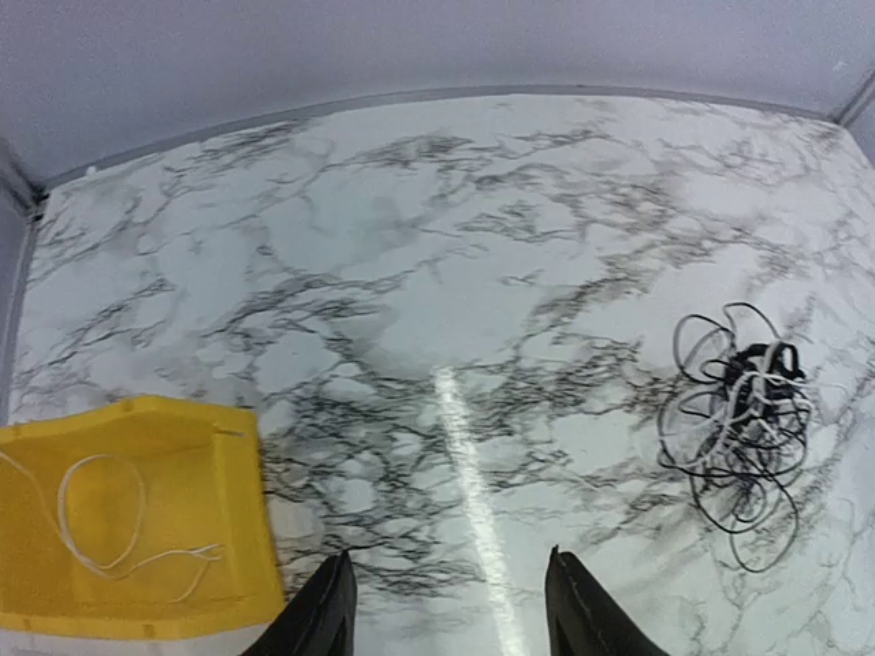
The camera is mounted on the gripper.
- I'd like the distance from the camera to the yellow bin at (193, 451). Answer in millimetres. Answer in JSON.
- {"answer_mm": 262}
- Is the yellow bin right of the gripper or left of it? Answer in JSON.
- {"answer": "left"}
